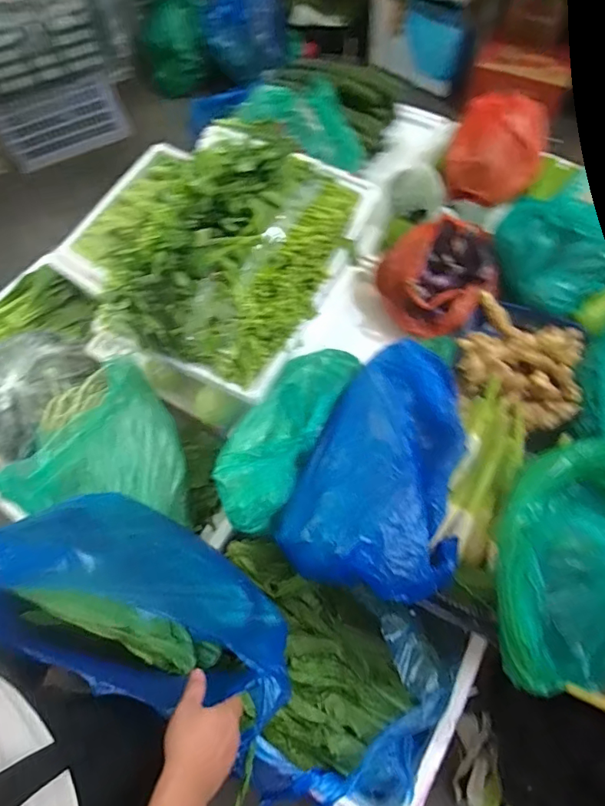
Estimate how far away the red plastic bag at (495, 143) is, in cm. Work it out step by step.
Edge pixels: (495, 92), (495, 206)
Actual span: about 29.0 cm
Apparent span = 206 - 92 = 114 px
Focal length: about 470 px
Distance = focal length * actual span / apparent span = 470 * 29.0 / 114 = 119.6 cm
